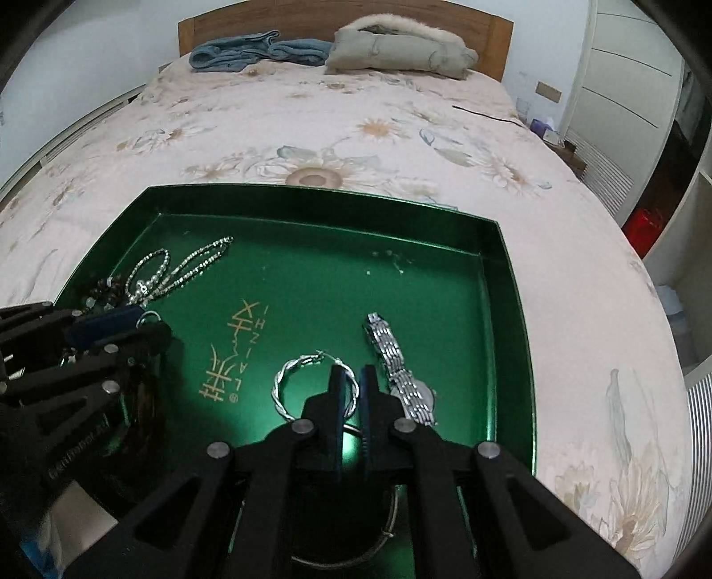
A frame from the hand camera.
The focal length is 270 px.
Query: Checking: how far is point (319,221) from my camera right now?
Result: Depth: 192 millimetres.
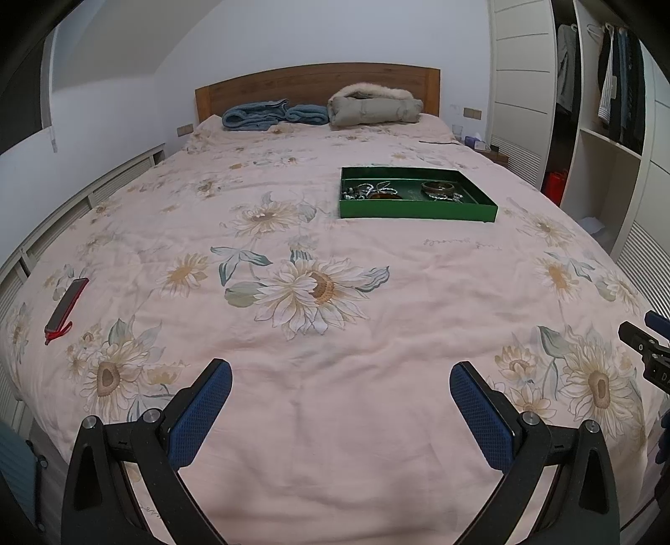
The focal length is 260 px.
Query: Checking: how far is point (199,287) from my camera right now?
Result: Depth: 300 millimetres.
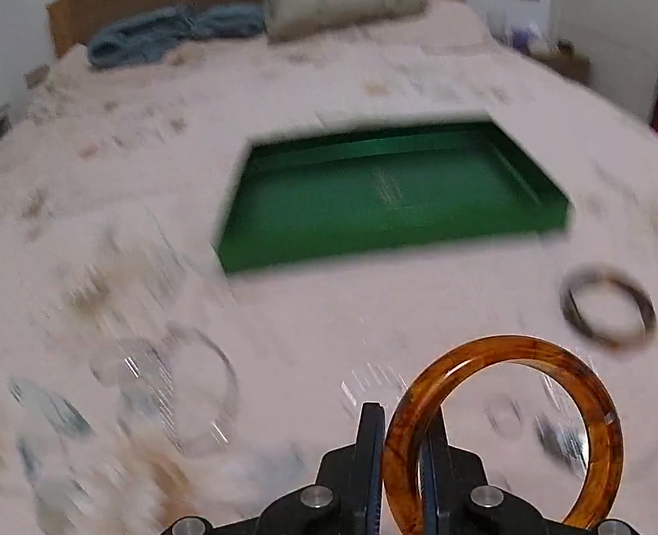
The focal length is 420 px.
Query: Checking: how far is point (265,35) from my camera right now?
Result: Depth: 1270 millimetres.
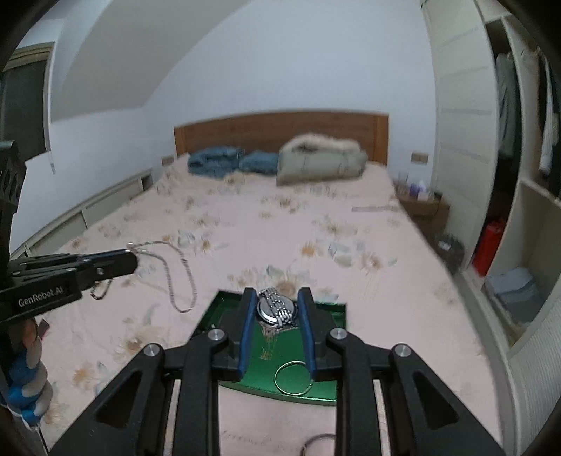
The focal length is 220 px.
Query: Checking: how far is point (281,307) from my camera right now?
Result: Depth: 111 millimetres.
